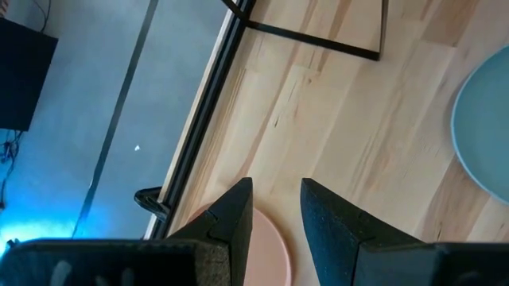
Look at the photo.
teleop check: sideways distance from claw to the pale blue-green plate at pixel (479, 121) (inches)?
Something like 9.0 in to the right.
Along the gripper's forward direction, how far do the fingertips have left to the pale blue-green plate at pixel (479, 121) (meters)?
Approx. 0.170 m.
